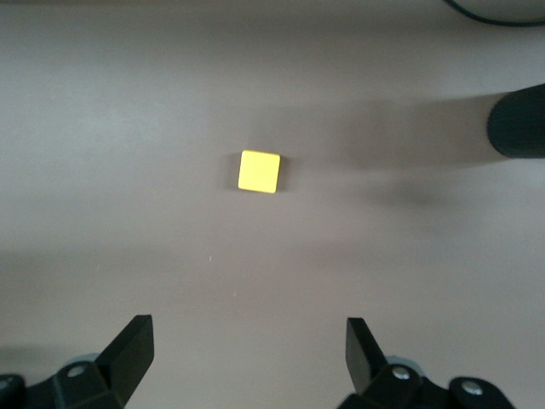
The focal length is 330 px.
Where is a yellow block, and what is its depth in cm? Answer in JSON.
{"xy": [258, 176], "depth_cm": 43.4}
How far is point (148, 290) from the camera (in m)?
0.51
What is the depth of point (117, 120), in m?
0.47
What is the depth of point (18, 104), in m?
0.46
